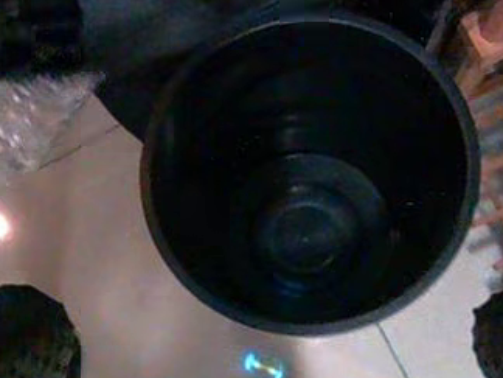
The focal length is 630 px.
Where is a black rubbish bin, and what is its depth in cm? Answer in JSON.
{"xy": [311, 173], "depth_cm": 64.8}
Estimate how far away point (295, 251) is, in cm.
64.9
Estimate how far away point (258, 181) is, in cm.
64.0
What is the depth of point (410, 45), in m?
0.440
